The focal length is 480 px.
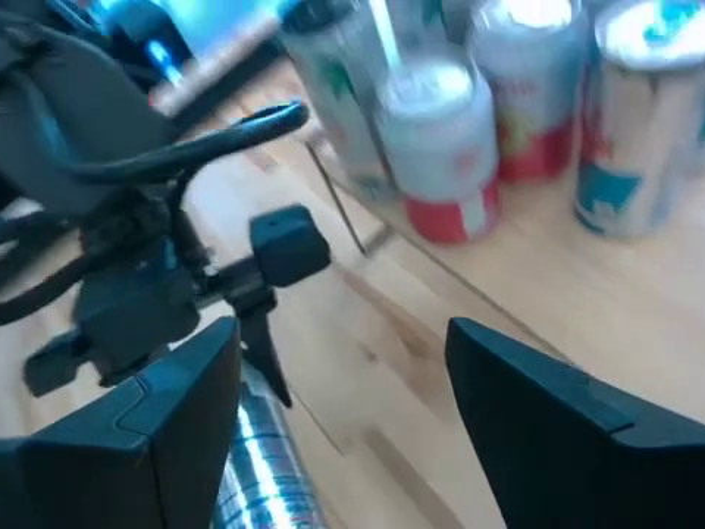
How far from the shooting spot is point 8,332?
0.66 m

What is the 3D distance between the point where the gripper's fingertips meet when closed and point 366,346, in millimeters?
387

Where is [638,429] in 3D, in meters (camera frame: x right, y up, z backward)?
(0.036, -0.021, -0.064)

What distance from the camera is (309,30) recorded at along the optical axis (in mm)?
270

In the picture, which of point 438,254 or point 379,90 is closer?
point 379,90

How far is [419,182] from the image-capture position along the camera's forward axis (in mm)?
290

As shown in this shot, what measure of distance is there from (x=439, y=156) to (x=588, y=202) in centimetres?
10.5

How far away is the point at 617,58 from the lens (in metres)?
0.22

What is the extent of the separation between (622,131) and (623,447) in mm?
230

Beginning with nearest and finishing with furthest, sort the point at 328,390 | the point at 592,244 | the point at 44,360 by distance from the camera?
the point at 44,360 → the point at 592,244 → the point at 328,390

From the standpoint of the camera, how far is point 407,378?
18.23 inches

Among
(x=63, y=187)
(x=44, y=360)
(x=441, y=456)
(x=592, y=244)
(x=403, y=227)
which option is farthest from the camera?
(x=441, y=456)

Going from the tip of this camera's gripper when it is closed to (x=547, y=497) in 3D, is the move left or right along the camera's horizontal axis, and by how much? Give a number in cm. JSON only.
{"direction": "right", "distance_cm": 2.9}

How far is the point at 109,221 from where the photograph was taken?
9.20 inches

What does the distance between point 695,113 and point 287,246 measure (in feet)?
0.67

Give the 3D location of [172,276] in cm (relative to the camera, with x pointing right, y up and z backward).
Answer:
(-7.9, -0.5, -20.3)

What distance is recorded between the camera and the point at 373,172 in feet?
1.17

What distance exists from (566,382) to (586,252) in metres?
0.27

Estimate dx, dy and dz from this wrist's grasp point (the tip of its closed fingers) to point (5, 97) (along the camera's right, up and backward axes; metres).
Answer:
(-0.128, 0.080, -0.054)

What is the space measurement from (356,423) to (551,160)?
282 millimetres

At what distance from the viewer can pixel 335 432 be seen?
455 millimetres

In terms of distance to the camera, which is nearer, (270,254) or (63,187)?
(63,187)

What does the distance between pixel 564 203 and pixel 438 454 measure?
0.23 m

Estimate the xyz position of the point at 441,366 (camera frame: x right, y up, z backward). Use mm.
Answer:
(82, -96, -460)

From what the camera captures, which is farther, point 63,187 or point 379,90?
point 379,90

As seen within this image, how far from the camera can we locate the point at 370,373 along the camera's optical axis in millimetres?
476

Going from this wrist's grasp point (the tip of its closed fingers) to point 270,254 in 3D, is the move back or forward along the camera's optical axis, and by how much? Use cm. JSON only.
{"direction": "forward", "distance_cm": 15.3}
